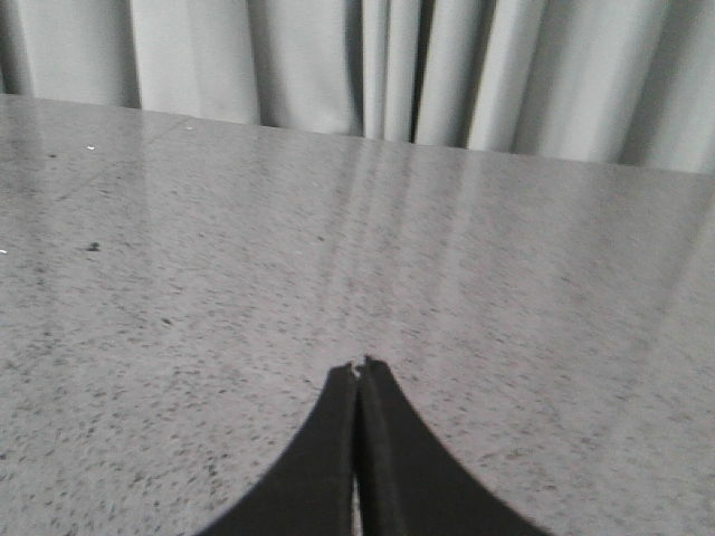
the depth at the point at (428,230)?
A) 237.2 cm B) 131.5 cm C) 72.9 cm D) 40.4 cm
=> D)
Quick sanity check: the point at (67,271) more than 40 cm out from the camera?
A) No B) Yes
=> A)
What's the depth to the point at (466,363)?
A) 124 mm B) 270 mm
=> B)
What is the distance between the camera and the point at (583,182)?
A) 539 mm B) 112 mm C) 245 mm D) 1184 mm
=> A)
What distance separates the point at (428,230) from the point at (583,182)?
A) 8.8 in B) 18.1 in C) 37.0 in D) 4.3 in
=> A)
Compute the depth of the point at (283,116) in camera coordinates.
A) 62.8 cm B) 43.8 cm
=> A)
